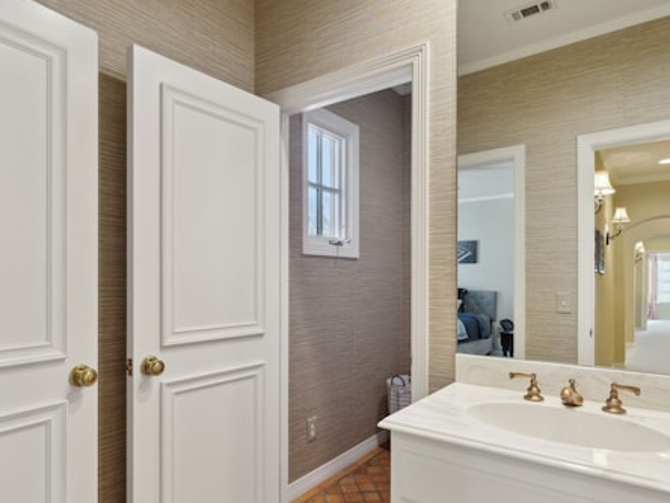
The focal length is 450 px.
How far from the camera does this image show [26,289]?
124cm

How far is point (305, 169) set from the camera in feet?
8.34

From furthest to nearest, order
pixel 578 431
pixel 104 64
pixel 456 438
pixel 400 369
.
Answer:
pixel 400 369, pixel 104 64, pixel 578 431, pixel 456 438

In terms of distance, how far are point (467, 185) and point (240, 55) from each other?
4.13ft

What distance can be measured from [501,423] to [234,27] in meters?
1.98

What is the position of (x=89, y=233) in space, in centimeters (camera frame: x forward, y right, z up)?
(139, -77, 6)

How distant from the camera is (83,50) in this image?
4.56 ft

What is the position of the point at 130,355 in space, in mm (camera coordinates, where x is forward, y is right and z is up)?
(1478, -693, -353)

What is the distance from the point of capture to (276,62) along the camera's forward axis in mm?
2130

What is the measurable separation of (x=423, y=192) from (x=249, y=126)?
798 mm

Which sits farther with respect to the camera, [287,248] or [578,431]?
[287,248]

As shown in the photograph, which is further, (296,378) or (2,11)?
(296,378)

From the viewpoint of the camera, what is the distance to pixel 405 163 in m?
3.45

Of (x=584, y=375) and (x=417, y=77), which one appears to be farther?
(x=417, y=77)

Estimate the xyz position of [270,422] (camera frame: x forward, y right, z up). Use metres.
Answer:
(2.00, -0.29, -0.78)

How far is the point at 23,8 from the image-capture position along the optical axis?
1.25 m

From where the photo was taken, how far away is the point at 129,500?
146 cm

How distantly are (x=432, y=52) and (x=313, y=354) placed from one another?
1.63 meters

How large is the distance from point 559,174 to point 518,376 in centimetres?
67

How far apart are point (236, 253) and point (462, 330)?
0.93 meters

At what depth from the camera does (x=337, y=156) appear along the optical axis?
9.34 feet

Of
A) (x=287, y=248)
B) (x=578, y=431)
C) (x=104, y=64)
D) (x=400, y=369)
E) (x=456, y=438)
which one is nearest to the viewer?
(x=456, y=438)

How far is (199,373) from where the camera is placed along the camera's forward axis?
1680 millimetres
